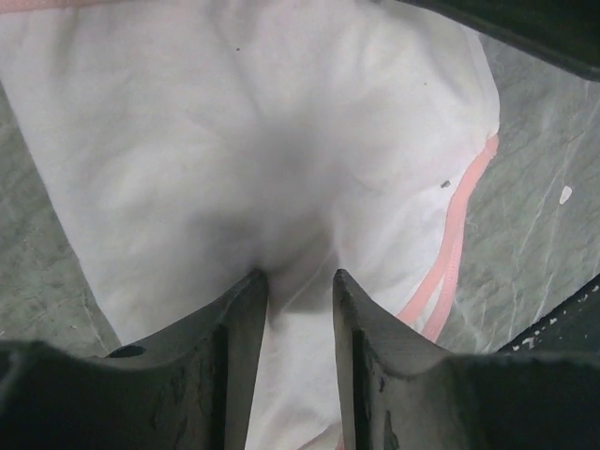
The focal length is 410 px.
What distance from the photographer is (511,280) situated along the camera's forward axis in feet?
0.708

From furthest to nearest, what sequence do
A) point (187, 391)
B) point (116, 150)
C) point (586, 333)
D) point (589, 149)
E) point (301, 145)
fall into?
point (586, 333), point (589, 149), point (301, 145), point (116, 150), point (187, 391)

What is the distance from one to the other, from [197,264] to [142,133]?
0.045 m

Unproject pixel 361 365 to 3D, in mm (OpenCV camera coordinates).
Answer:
(10, 23, 64)

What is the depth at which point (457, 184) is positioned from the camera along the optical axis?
0.536 ft

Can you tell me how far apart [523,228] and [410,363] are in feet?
0.570

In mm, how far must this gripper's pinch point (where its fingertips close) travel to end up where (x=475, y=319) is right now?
120

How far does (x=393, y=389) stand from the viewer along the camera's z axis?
44 millimetres

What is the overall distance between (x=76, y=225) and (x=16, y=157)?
2.4cm

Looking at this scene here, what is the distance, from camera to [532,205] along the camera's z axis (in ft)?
0.671

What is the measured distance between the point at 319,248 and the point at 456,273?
0.074 meters

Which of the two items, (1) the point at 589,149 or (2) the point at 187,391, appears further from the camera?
(1) the point at 589,149

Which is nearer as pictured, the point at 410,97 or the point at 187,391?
the point at 187,391

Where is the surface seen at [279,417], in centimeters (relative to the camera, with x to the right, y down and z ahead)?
(-0.8, 8.2, 17.1)

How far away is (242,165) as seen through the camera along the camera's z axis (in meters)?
0.131

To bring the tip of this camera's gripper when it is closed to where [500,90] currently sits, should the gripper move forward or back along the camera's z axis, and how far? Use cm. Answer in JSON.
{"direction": "forward", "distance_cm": 2.4}

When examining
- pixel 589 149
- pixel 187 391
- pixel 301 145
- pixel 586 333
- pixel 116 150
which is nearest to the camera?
pixel 187 391

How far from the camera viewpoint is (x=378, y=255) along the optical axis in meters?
0.159

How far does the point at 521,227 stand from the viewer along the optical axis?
206mm

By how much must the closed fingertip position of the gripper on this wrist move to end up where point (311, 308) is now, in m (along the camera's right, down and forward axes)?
(0.006, 0.015, 0.010)

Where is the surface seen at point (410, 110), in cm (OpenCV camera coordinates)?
(3.9, -4.1, 14.2)

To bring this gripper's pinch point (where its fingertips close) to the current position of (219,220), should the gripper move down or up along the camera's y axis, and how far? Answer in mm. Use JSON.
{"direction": "up", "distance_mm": 20}

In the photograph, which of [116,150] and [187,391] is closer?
[187,391]

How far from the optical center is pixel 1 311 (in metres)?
0.121

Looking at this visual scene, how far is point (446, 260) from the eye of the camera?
0.580 feet

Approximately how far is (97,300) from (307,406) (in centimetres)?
9.8

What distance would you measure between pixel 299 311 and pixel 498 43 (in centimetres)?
13.7
